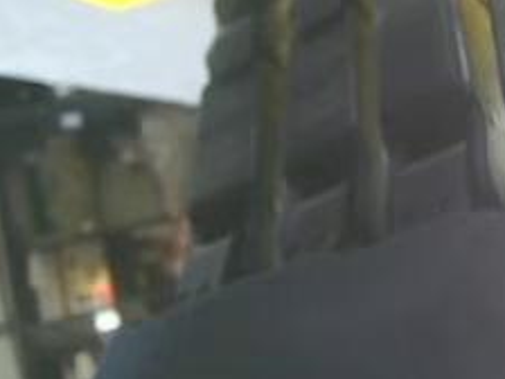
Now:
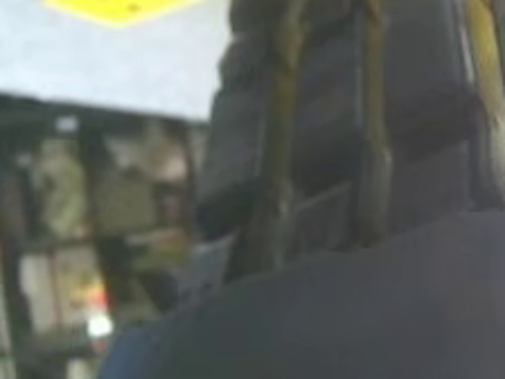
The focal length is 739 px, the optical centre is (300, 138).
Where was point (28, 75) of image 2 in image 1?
[35, 59]
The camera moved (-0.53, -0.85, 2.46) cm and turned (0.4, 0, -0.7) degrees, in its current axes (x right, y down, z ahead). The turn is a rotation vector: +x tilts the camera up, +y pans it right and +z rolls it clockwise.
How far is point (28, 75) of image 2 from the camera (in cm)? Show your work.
Same point in image 1: (35, 59)
Lens distortion: small
Without the rotation = (35, 59) rotated by (-0.4, 0, 0.7) degrees = (36, 61)
Parallax in y = 61 - 75 = -14 px
Pixels from centre = 61 - 138 = -77 px
Depth = (focal length · move down - pixels from centre · move ahead) / parallax = (739 · (-0.85) - (-77) · 2.46) / (-14) = (-628.15 - (-189.42)) / (-14) = -438.73 / (-14) = 31.3 cm
